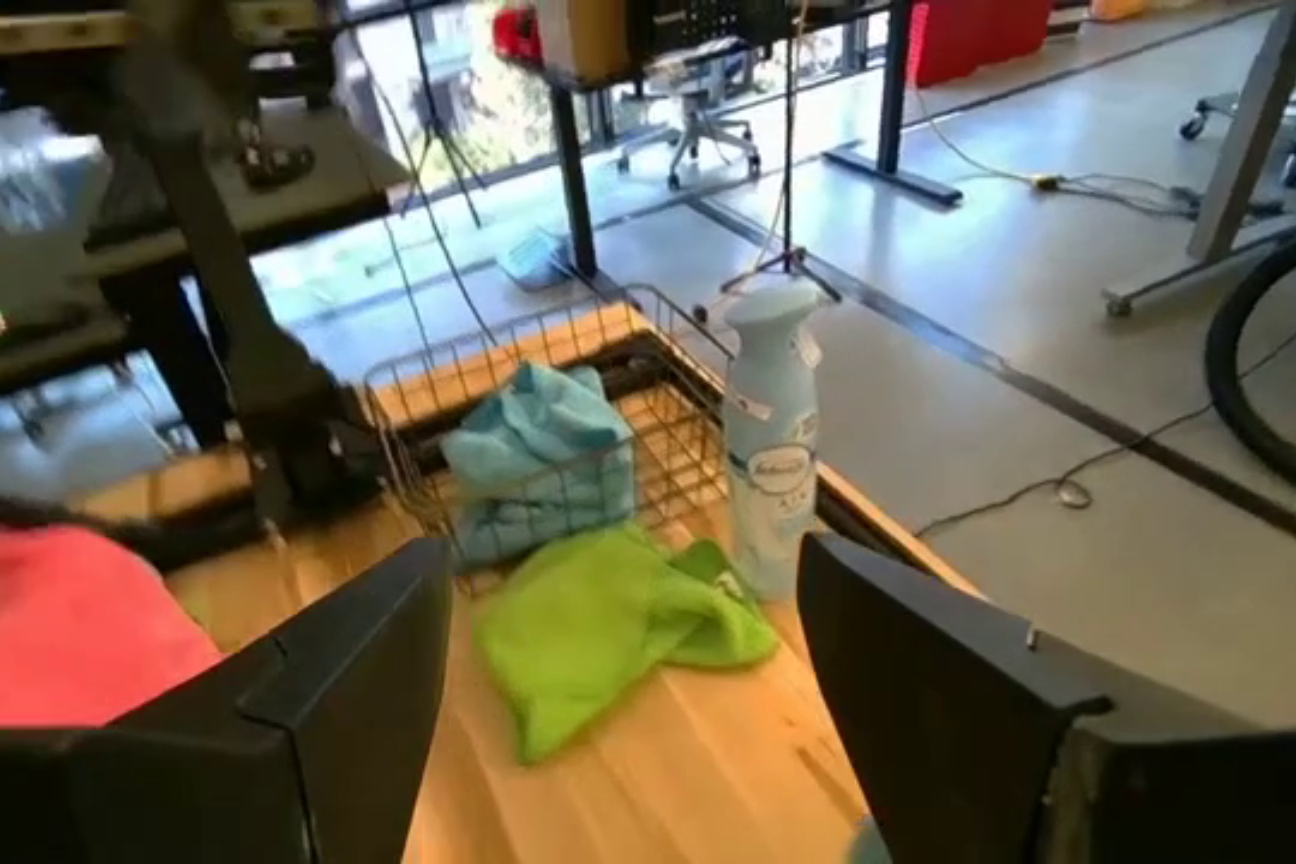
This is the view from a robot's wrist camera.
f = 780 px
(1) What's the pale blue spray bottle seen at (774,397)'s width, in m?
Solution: 0.054 m
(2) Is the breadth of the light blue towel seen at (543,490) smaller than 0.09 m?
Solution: No
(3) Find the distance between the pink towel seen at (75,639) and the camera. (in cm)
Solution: 55.7 cm
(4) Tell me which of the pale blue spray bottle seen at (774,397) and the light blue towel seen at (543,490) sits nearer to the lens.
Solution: The pale blue spray bottle
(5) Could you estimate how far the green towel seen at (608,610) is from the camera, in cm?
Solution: 56.4 cm
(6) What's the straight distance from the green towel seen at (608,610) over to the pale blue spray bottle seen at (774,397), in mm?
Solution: 202 mm
